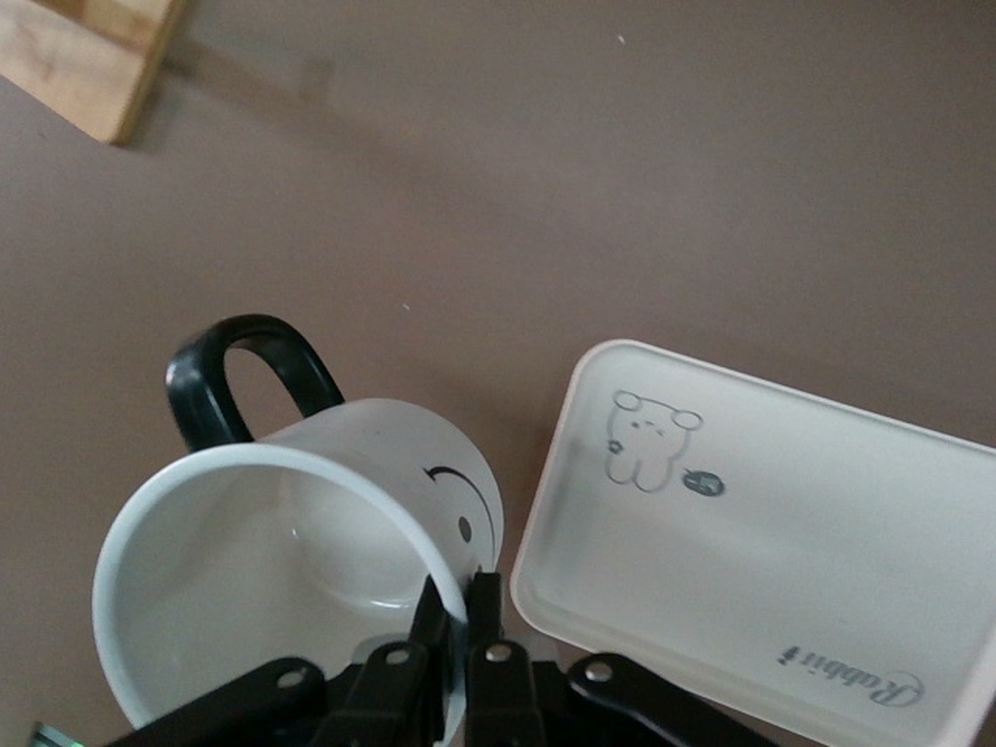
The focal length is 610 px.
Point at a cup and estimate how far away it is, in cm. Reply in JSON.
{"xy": [291, 543], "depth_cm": 23.1}
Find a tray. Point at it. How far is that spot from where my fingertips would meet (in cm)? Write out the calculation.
Where the fingertips would meet: at (464, 608), depth ≈ 16.4 cm
Tray: at (780, 545), depth ≈ 39.6 cm
Ahead = object depth − fingertip depth = 39.6 − 16.4 = 23.2 cm
Right of the fingertips ≈ 19.4 cm
Down from the fingertips ≈ 4.7 cm
Total distance = √(ahead² + right² + down²) = √(23.2² + 19.4² + 4.7²) = 30.6 cm
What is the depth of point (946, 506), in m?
0.370
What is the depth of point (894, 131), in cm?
35.3
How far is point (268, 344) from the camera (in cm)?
16.8
